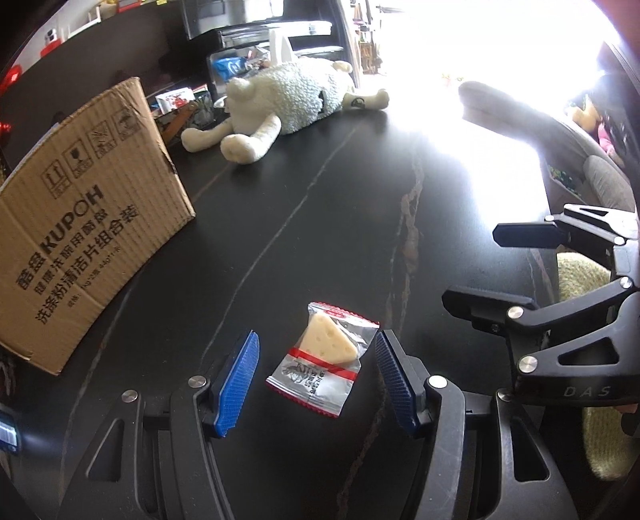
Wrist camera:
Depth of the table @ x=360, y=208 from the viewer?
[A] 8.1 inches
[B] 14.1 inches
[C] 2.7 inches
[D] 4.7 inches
[A] 8.1 inches
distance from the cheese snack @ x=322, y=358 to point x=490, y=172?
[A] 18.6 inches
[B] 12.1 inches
[B] 12.1 inches
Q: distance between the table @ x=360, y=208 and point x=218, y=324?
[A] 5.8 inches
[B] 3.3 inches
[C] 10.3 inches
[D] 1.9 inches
[A] 5.8 inches
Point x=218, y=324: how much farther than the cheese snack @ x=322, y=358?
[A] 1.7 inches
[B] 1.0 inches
[B] 1.0 inches
